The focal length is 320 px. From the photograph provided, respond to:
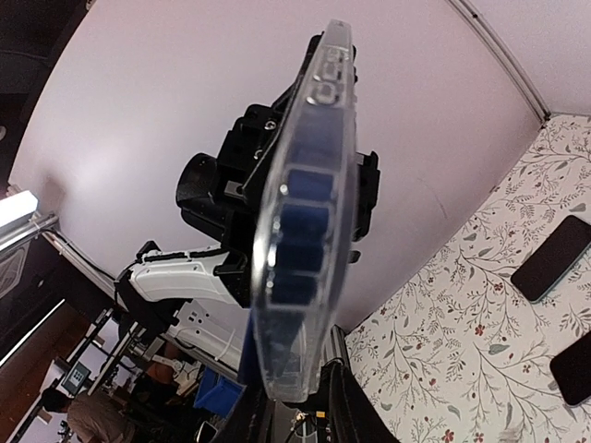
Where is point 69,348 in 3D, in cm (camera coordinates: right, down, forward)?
(-352.7, 199.5, 371.6)

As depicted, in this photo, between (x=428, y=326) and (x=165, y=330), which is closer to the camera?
(x=165, y=330)

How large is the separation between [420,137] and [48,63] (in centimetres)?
275.3

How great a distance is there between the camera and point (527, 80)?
52.9 centimetres

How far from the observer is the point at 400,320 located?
56.5 centimetres

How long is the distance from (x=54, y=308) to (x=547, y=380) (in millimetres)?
5845

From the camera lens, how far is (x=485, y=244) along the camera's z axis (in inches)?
19.70

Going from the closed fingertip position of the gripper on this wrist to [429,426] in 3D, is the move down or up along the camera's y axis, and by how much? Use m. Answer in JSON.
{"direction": "down", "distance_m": 0.234}

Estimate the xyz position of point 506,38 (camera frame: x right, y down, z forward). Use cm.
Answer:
(43.9, -38.1, 48.2)

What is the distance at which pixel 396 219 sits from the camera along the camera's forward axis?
66.0cm

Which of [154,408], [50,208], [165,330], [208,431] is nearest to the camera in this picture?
[165,330]

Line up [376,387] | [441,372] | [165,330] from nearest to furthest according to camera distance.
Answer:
[441,372], [165,330], [376,387]

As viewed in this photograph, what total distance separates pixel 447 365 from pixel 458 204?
382 millimetres

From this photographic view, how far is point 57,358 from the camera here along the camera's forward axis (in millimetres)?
2558

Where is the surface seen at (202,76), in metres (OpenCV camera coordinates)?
(-0.185, -0.282, 0.555)

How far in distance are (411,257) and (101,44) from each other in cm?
84.8

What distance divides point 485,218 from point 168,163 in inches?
25.59

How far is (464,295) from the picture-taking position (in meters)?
0.467

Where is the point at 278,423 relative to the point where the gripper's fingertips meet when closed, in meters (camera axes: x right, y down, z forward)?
(-0.044, 0.409, 0.519)

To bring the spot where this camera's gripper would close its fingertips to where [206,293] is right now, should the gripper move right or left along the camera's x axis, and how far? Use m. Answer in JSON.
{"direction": "left", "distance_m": 0.105}

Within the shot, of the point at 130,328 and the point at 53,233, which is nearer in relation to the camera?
the point at 53,233

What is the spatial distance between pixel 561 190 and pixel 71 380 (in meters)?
3.904

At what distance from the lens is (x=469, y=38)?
0.532 meters

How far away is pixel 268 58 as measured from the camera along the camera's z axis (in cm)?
54.9

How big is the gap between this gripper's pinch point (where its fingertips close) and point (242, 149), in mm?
147

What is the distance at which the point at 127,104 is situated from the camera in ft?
1.857

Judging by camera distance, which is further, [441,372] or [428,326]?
[428,326]
